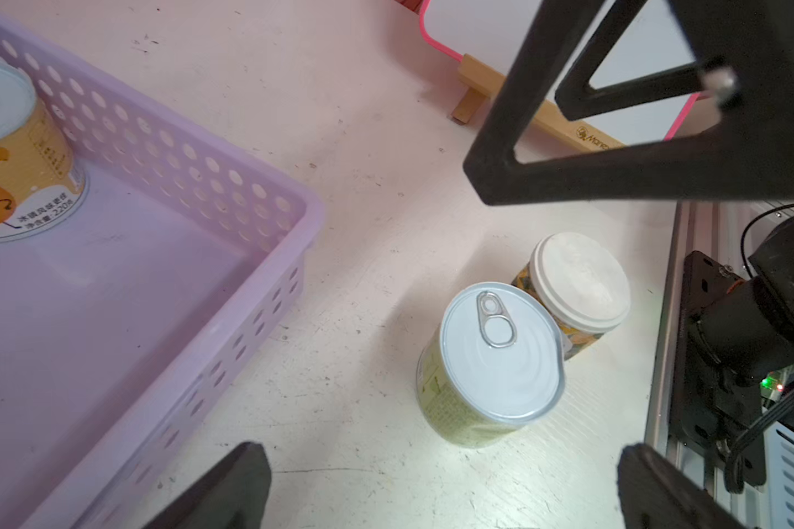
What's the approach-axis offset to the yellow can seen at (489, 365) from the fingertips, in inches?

around 3.4 inches

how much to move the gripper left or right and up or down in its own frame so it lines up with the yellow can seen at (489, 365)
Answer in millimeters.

25 millimeters to the right, 47 millimeters down

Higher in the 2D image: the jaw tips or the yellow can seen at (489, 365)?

the yellow can seen at (489, 365)

